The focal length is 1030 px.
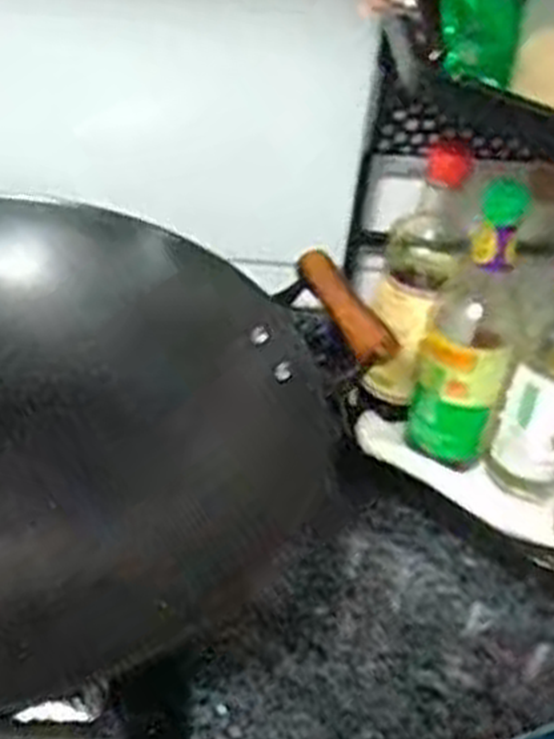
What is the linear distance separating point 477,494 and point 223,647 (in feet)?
0.858

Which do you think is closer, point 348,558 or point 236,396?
point 236,396

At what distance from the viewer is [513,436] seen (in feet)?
2.684

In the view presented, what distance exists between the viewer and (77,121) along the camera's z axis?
1003mm

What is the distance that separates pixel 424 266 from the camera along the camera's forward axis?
0.836m

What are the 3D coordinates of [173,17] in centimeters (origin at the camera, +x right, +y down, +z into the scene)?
(-9.2, -31.5, 90.3)

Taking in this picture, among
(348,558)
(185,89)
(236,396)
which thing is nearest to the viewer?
(236,396)

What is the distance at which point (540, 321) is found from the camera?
0.809 m

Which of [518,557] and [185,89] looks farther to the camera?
[185,89]

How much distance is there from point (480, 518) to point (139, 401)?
30.1cm

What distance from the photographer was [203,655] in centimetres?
69.4

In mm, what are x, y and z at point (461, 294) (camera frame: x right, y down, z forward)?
(142, -59, 812)

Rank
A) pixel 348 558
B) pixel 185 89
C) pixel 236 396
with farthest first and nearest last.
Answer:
pixel 185 89 > pixel 348 558 > pixel 236 396

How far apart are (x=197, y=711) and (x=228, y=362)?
229mm

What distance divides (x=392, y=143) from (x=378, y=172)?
1.72 inches

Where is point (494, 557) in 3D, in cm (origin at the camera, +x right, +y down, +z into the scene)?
(16.5, 14.2, 81.7)

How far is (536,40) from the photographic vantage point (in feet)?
2.054

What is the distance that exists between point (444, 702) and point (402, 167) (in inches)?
16.15

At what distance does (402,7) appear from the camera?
715 mm

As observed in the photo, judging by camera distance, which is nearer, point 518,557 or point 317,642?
point 317,642

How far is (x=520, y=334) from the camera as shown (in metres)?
0.817

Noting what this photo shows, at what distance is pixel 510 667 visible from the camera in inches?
29.31

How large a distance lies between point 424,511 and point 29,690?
1.130 feet
